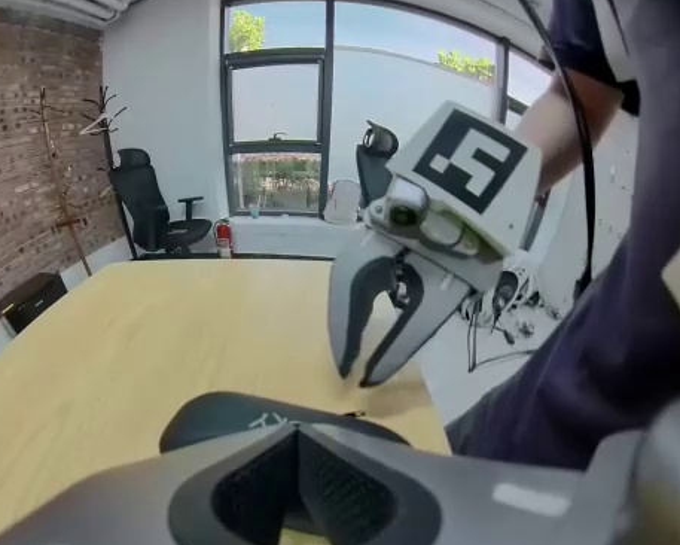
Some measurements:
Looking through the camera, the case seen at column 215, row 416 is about 10 centimeters away.
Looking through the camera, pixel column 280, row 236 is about 192 centimeters away.
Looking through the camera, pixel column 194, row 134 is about 148 centimeters away.
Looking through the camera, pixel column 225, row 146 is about 174 centimeters away.
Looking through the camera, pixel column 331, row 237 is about 196 centimeters away.
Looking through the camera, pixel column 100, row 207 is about 129 centimeters away.
